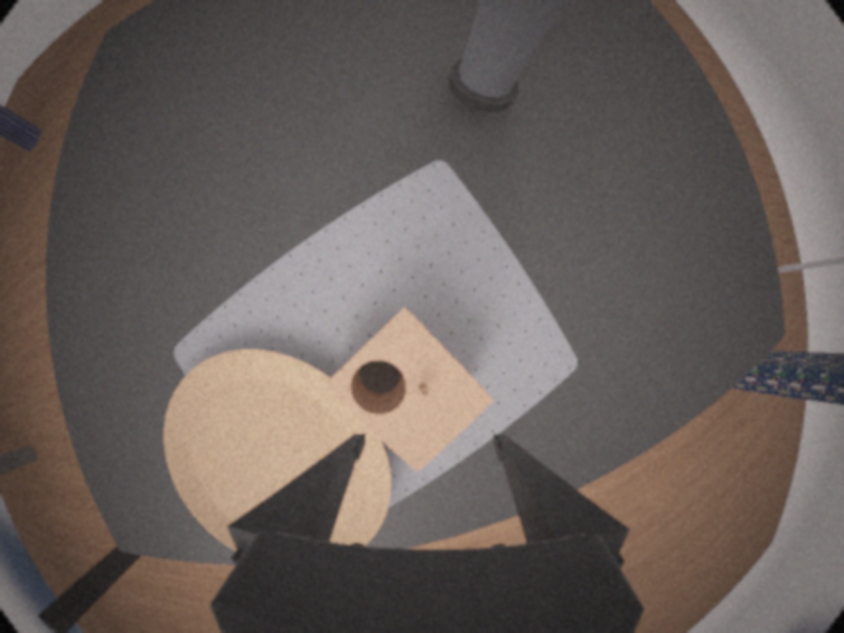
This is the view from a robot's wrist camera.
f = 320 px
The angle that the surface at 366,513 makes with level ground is 27°.
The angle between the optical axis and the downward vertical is 7°.
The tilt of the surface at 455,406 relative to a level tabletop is 0°.
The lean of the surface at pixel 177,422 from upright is 62°.
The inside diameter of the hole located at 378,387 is 4.3 cm.
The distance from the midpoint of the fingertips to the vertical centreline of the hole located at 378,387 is 3.3 cm.
